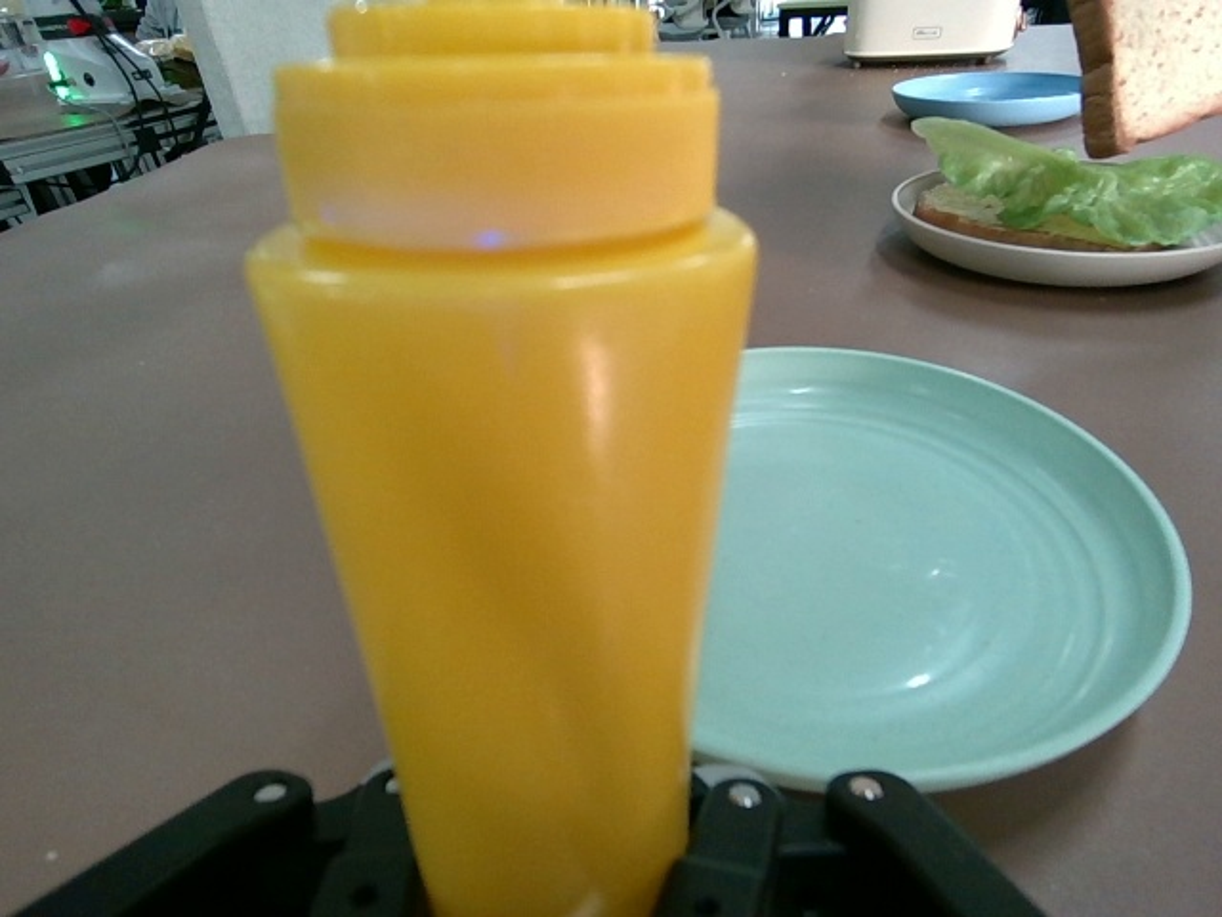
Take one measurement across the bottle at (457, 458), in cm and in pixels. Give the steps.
Real size ≈ 3.9 cm
Edge pixels: (304, 458), (722, 458)
Apparent size = 722 - 304 = 418 px
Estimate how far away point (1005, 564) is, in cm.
22.3
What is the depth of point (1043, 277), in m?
0.39
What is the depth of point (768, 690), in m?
0.19
